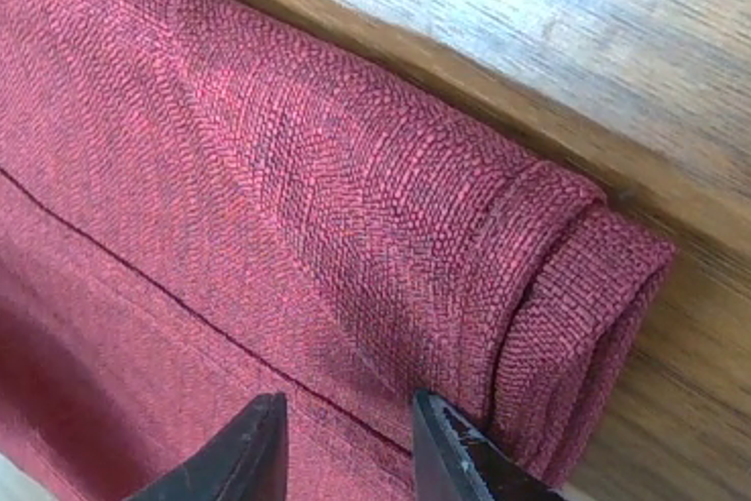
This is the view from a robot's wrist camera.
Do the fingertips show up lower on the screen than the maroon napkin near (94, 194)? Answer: Yep.
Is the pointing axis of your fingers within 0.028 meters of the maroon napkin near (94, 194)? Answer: nope
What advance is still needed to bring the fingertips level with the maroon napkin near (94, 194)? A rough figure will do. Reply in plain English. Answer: Looks like 0.05 meters.
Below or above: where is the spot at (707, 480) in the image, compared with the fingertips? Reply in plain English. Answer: In the image, the spot at (707, 480) is below the fingertips.
